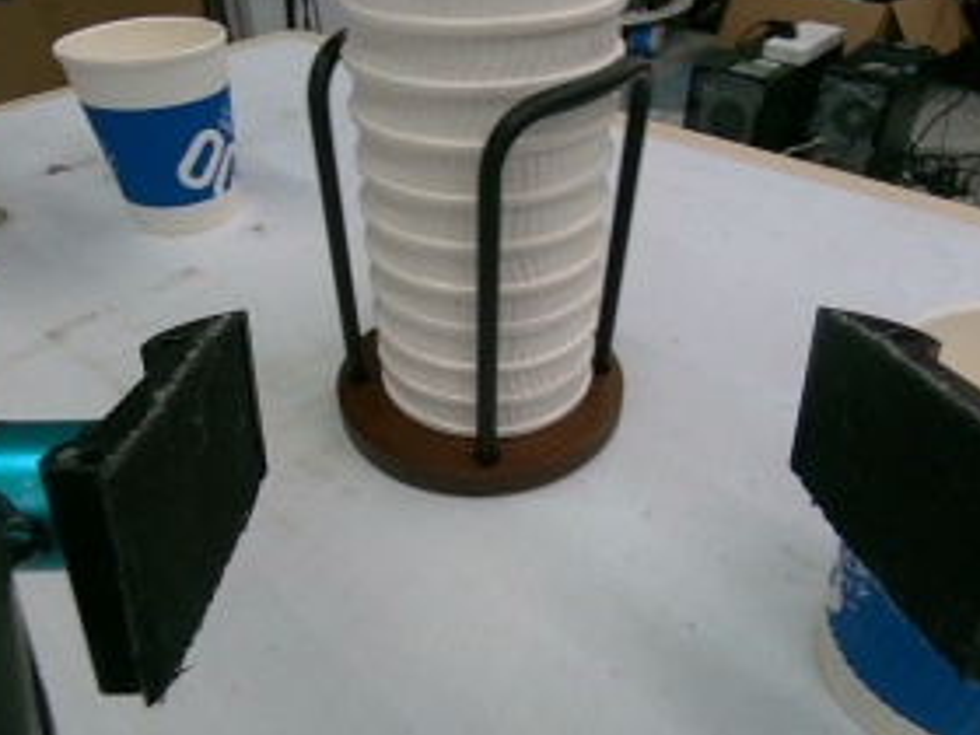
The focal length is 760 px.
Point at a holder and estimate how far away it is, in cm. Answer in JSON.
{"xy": [435, 460], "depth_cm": 25.2}
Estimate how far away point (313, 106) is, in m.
0.22
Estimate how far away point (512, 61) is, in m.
0.18
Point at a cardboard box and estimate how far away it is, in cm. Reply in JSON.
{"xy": [918, 19], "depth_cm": 220.5}
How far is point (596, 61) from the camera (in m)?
0.20
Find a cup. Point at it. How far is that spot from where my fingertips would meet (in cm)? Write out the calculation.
Where the fingertips would meet: at (529, 442), depth ≈ 11.2 cm
Cup: at (173, 103), depth ≈ 35.5 cm
Ahead = object depth − fingertip depth = 35.5 − 11.2 = 24.3 cm
Right of the fingertips ≈ -14.7 cm
Down from the fingertips ≈ -14.4 cm
Distance = √(ahead² + right² + down²) = √(24.3² + (-14.7)² + (-14.4)²) = 31.8 cm
